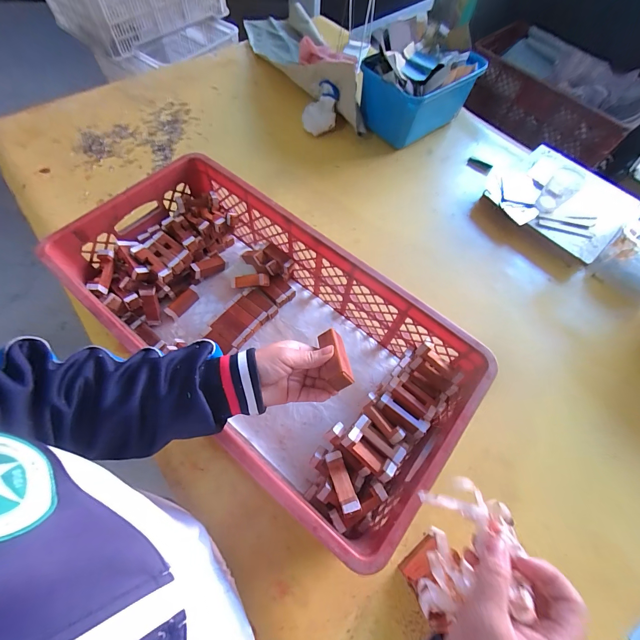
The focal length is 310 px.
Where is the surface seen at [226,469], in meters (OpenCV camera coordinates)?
(-0.155, 0.248, 0.514)

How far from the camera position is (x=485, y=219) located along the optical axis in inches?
30.50

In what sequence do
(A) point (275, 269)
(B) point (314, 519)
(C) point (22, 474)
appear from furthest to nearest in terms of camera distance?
(A) point (275, 269) → (B) point (314, 519) → (C) point (22, 474)

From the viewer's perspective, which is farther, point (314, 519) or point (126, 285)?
point (126, 285)

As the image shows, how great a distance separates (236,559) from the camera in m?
0.467

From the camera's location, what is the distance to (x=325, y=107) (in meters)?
0.864

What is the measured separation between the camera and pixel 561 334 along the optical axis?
0.687 meters

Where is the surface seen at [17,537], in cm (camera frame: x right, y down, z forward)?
(-14.6, 10.5, 15.0)

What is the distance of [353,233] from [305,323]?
0.277 m

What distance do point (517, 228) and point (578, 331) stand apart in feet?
0.894

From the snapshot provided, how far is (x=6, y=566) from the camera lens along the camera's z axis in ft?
0.463

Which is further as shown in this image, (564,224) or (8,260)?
(8,260)

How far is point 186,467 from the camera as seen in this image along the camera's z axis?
0.511 metres

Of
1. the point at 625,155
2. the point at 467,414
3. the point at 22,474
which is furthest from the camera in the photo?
the point at 625,155

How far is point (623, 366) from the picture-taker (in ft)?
2.178

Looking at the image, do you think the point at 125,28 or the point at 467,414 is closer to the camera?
the point at 467,414

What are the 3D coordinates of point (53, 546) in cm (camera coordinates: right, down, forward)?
(-13.7, 11.6, 15.9)

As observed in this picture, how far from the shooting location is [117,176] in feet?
2.566

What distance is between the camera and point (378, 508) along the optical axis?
41.9 centimetres

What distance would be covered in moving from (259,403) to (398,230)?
23.36 inches

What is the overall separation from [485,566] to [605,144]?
1401mm

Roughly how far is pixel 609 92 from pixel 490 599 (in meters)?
1.562

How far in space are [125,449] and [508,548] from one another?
1.119 feet
